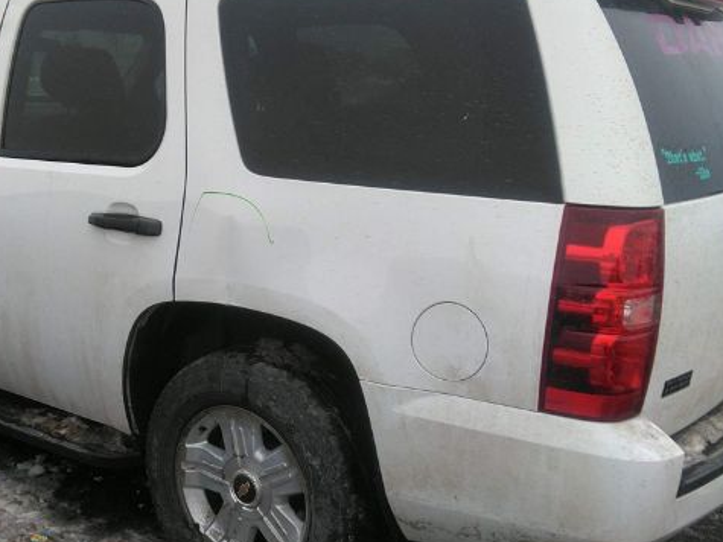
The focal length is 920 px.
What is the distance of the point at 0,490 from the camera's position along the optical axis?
351 cm

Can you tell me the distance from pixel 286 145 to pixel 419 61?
43cm

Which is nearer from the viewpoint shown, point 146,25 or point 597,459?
point 597,459

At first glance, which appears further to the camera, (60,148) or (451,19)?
(60,148)

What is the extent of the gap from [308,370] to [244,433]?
310 millimetres

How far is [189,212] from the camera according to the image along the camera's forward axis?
2.73 metres

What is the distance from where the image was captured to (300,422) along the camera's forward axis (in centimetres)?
259

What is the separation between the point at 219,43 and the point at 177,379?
3.42ft

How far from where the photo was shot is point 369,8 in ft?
8.39

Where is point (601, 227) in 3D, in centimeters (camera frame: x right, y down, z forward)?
(55, -10, 222)

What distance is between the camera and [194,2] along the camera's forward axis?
9.30ft

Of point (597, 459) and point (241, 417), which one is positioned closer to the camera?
point (597, 459)

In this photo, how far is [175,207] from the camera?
2.75 metres

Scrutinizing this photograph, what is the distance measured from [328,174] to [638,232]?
0.81 m

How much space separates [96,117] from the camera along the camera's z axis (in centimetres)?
302

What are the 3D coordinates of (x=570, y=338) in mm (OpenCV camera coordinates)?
(488, 161, 2249)

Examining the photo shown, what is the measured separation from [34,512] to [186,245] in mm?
1378

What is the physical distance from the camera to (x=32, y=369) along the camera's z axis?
321cm

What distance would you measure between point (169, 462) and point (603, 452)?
53.7 inches

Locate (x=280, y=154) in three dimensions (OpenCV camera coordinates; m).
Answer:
(-0.23, -0.33, 2.63)

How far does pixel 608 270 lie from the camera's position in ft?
7.28
